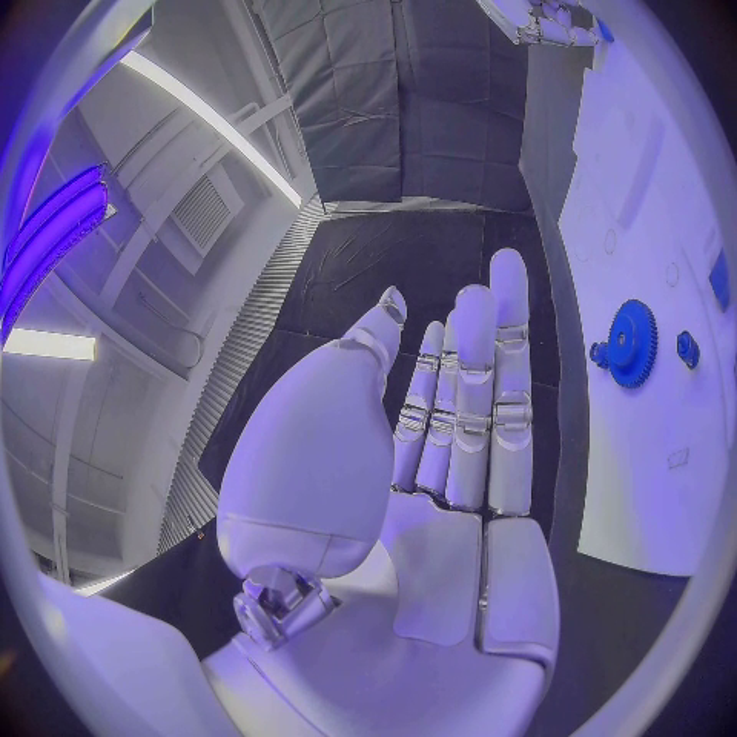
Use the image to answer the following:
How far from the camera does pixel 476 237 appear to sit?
906mm

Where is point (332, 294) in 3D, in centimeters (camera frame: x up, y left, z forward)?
(30.3, 20.0, 100.3)

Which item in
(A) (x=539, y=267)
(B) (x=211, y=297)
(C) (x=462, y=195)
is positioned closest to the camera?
(A) (x=539, y=267)

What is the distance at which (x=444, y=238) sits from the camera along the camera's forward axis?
0.955 meters

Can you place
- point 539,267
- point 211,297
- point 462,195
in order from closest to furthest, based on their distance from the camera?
point 539,267 → point 462,195 → point 211,297

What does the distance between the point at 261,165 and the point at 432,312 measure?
1.541 metres

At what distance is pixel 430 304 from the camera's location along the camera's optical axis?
0.828 metres

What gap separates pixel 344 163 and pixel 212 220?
122.2cm

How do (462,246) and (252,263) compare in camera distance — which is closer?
(462,246)

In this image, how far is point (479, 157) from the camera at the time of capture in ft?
2.557

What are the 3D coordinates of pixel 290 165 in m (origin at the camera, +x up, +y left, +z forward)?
(2.038, 1.014, 2.000)

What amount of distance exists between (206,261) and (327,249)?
118.2cm

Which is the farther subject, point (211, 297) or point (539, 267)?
point (211, 297)

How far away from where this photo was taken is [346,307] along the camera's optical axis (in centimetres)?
94.3

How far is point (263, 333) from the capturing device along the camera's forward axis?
1.041 m

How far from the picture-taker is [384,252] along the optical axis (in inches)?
40.38

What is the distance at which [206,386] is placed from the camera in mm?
1028

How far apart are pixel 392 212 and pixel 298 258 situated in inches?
25.52

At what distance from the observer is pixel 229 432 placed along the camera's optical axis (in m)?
0.843

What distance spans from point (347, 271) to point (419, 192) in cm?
62.5

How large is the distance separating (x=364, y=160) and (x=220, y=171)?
137.1 cm

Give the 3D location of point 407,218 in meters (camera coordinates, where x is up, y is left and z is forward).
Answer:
(0.713, -0.207, 1.099)

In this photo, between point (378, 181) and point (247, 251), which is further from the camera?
point (247, 251)
